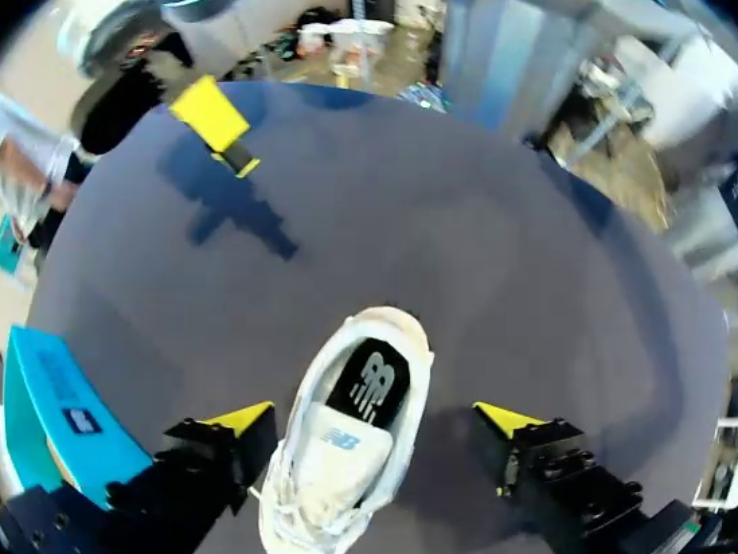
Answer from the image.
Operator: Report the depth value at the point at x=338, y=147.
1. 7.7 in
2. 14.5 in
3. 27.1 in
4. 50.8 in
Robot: 2
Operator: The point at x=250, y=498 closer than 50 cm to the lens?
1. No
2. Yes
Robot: 2
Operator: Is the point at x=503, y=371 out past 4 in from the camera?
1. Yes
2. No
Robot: 1
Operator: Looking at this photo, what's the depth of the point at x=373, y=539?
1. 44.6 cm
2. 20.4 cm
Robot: 2
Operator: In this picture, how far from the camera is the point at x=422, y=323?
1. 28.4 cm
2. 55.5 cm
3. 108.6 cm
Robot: 1
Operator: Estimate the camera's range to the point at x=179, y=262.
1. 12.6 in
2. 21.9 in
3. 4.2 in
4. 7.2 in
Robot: 1
